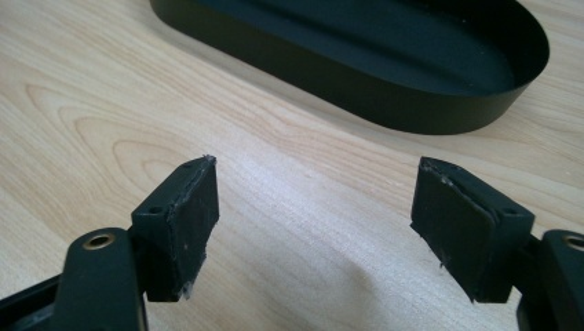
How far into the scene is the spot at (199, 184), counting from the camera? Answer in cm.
8.2 centimetres
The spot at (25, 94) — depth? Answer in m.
0.171 metres
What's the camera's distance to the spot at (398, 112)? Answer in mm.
161 millimetres
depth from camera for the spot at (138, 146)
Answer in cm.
15.3 centimetres
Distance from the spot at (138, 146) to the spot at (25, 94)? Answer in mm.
82 millimetres
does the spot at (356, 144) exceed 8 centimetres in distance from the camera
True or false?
true
